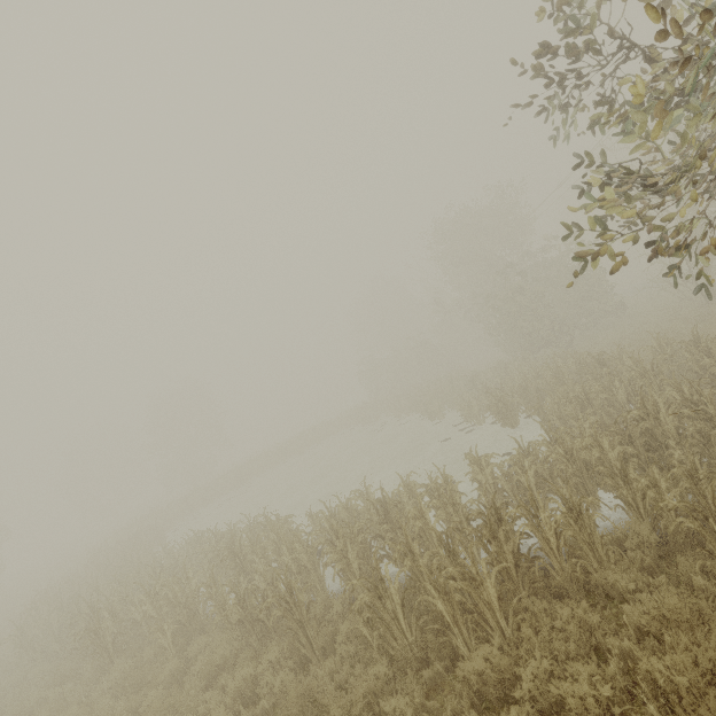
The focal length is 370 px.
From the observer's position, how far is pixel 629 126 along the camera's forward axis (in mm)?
4323

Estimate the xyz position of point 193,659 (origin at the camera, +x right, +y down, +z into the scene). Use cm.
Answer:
(-417, 765, 926)

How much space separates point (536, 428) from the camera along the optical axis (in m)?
14.7

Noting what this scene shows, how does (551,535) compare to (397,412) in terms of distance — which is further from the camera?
(397,412)

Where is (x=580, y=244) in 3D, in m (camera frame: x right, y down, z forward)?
(2.50, -1.26, 4.12)

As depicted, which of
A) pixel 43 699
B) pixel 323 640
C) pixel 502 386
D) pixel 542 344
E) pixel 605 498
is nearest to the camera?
pixel 323 640

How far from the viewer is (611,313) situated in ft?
79.0

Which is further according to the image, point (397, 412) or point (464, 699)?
point (397, 412)

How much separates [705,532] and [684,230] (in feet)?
11.9

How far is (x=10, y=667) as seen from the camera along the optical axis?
14439 mm

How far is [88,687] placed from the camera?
9.86 meters

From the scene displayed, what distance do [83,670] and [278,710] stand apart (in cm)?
897

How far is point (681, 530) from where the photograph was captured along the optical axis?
218 inches

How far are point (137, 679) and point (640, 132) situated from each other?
13261mm

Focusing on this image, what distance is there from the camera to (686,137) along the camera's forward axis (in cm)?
389

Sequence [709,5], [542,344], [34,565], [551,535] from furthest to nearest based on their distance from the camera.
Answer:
[34,565], [542,344], [551,535], [709,5]

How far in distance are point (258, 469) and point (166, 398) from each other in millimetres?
20328

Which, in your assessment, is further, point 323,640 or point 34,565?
point 34,565

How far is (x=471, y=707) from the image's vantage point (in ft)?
15.9

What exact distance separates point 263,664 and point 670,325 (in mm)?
21036
